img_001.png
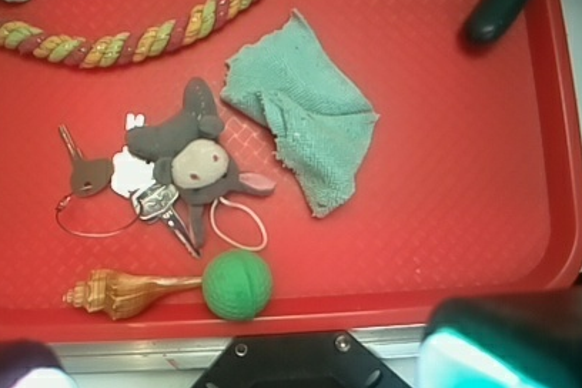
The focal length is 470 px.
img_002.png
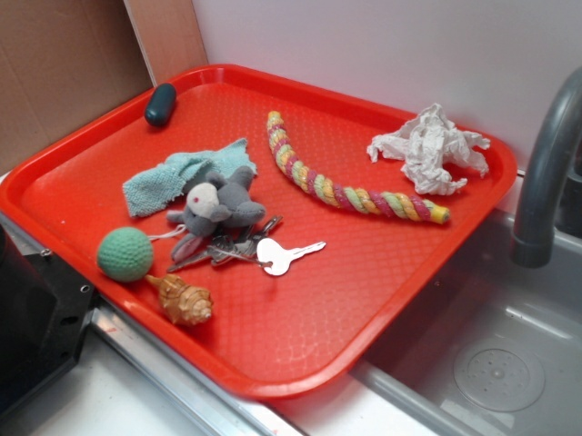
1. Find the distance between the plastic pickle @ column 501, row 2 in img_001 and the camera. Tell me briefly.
Its depth is about 29.1 centimeters.
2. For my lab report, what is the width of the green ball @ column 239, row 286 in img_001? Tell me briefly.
roughly 4.0 centimeters
